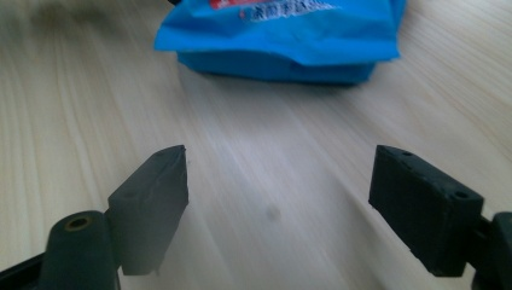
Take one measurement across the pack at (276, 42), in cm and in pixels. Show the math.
Real span ≈ 12.7 cm
Endpoints: (155, 42), (397, 42)
Span in the image = 397 − 155 = 242 px
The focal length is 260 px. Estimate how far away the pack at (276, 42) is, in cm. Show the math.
Distance = focal length × real span ÷ span in the image = 260 × 12.7 ÷ 242 = 13.6 cm
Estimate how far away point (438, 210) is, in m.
0.061
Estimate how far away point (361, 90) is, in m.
0.151
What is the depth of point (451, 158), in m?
0.126
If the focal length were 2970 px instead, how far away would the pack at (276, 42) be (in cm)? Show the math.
Distance = focal length × real span ÷ span in the image = 2970 × 12.7 ÷ 242 = 155.9 cm
